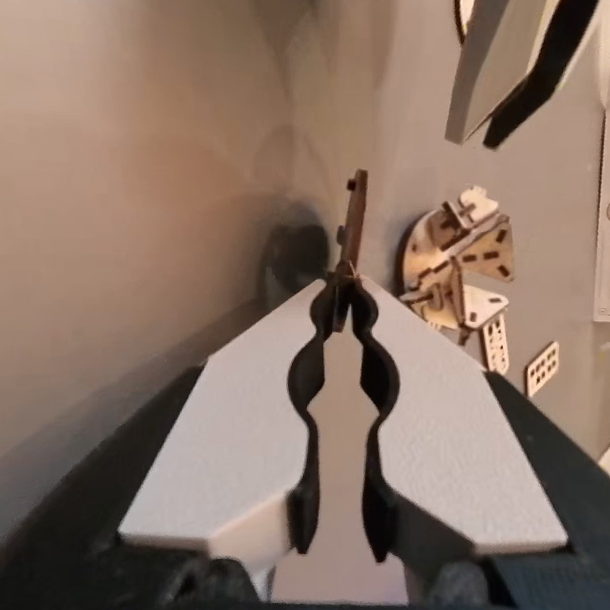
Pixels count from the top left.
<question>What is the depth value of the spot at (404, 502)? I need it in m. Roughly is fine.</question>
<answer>Roughly 0.07 m.</answer>
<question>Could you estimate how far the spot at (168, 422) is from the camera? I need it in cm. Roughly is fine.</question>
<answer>8 cm from the camera.</answer>
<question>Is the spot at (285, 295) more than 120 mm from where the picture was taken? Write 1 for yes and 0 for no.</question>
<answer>1</answer>
